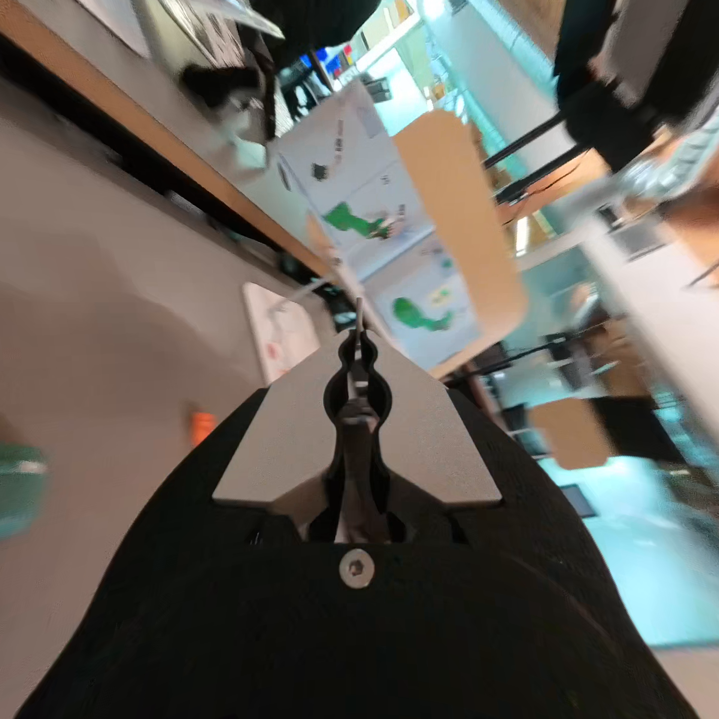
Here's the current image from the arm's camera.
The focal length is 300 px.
Depth ordering question: the spot at pixel (x=328, y=118) in front of the spot at pixel (x=456, y=442) relative to the camera?
No.
whats closer to the camera the spot at pixel (x=254, y=510) or the spot at pixel (x=513, y=334)
Tell me briefly.
Should be the spot at pixel (x=254, y=510).
Is the camera closer to the spot at pixel (x=493, y=60) than to the spot at pixel (x=256, y=245)?
No.
What's the z-distance of the spot at pixel (x=430, y=36) from the camera? Tell me briefly.
Somewhere near 489.1 cm.
How far apart, point to point, are the spot at pixel (x=513, y=334) and the spot at pixel (x=254, y=510)? Tell me briefly.
It's about 402.7 cm.
